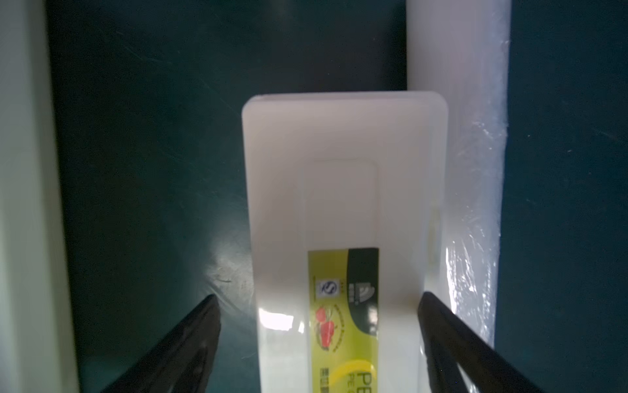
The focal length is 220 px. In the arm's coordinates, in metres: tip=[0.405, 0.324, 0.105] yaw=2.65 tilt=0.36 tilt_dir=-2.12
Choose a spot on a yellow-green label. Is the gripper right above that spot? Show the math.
Yellow-green label: pixel (343, 271)
Spot straight below the gripper: (314, 312)
Error right in the image ≈ 0.012 m
Error up in the image ≈ 0.018 m
Image right, in the arm's axes = (cos(yaw), sin(yaw)) = (cos(2.65), sin(2.65)) = (-0.882, 0.472)
Image up, in the arm's axes = (-sin(yaw), cos(yaw)) = (-0.472, -0.882)
Move = error right · image right + error up · image up = 0.012 · (-0.882, 0.472) + 0.018 · (-0.472, -0.882) = (-0.019, -0.010) m
New position = tip + move = (0.405, 0.324) + (-0.019, -0.010) = (0.386, 0.314) m
Distance to move = √((-0.019)² + (-0.010)²) = 0.021 m
Lined up (within 0.02 m)? 0.021 ≥ 0.02, so no
